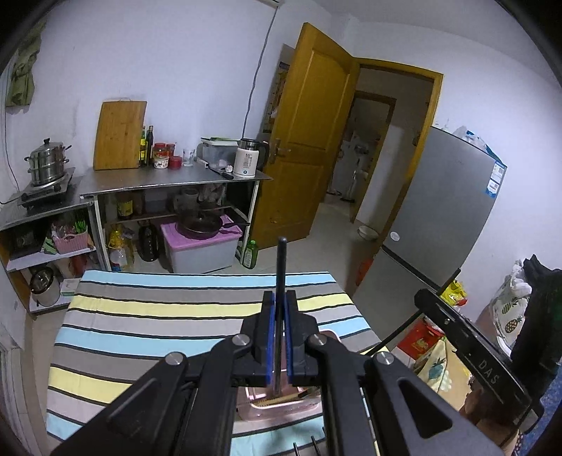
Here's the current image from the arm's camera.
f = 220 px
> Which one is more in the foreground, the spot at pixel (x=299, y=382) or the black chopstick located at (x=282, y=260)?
The spot at pixel (x=299, y=382) is the nearer one.
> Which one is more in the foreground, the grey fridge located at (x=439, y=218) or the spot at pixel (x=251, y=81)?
The grey fridge located at (x=439, y=218) is the nearer one.
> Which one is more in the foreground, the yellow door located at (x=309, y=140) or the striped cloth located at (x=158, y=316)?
The striped cloth is the nearer one.
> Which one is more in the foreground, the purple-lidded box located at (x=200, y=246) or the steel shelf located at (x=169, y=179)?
The steel shelf is the nearer one.
